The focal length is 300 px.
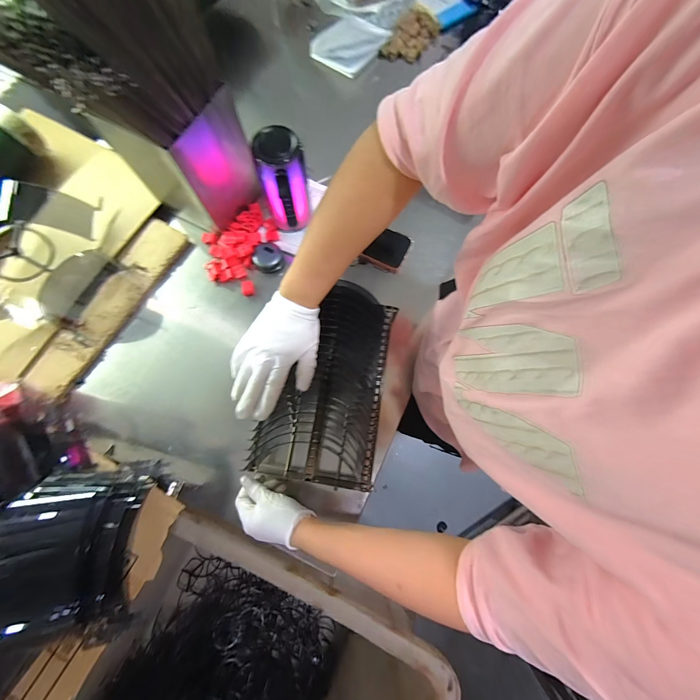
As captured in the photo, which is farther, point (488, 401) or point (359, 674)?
point (359, 674)

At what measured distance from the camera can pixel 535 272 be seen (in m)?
0.224

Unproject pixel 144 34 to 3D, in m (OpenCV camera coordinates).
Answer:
(-0.230, -0.353, 0.331)

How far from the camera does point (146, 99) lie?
360mm

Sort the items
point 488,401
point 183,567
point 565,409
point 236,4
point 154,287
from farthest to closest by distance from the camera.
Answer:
point 183,567, point 236,4, point 154,287, point 488,401, point 565,409

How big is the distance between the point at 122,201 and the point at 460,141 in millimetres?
665

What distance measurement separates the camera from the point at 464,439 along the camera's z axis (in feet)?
1.209

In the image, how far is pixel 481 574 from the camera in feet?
0.995

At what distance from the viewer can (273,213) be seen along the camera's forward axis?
1.966 ft

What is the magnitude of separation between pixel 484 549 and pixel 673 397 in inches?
9.69

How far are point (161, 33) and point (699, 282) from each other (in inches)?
21.78

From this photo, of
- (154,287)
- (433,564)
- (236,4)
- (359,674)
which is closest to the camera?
(433,564)

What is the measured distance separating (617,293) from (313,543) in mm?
409

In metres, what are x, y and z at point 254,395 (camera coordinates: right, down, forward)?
(-0.124, 0.059, 0.386)

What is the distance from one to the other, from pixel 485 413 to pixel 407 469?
109.0cm

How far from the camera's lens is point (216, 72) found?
31.89 inches

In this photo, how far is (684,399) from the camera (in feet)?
0.546

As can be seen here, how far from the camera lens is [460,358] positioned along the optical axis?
1.074 feet

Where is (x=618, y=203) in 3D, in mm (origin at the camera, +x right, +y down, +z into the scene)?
(157, -86, 173)

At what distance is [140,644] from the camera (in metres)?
0.963

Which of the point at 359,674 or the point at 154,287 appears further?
the point at 359,674

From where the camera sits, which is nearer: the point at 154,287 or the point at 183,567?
the point at 154,287

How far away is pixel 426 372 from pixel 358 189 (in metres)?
0.284
